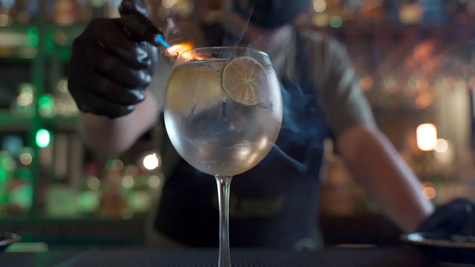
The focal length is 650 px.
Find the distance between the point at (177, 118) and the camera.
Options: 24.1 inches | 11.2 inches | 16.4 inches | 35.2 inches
24.1 inches

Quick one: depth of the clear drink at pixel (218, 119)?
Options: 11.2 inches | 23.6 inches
23.6 inches

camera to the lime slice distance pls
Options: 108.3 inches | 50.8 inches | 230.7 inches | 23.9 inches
23.9 inches

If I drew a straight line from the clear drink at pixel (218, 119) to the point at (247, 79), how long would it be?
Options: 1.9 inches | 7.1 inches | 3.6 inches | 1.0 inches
1.9 inches

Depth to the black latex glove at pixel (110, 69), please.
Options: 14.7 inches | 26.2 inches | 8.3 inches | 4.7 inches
26.2 inches

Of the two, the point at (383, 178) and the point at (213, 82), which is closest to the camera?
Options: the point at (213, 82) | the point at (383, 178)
the point at (213, 82)

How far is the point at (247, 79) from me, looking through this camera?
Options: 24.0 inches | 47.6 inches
24.0 inches

